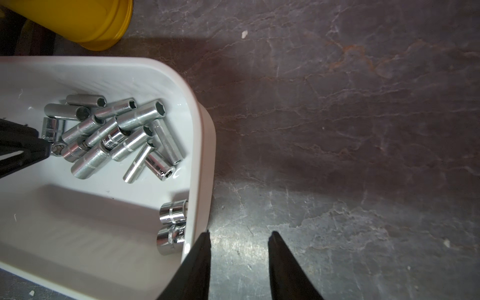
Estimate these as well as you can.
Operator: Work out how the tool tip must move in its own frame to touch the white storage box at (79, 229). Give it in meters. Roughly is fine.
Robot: left: 0.18 m, down: 0.07 m, forward: 0.07 m
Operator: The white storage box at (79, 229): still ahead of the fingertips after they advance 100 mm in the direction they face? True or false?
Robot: false
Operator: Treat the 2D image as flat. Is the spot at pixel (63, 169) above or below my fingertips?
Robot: above
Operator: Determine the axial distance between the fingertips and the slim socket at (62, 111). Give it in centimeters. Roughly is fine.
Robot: 13 cm
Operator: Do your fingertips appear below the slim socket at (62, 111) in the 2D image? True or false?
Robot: true
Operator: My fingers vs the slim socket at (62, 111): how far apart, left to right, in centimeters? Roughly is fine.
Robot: left: 20 cm
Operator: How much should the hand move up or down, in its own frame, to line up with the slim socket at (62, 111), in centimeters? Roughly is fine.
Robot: up: 4 cm
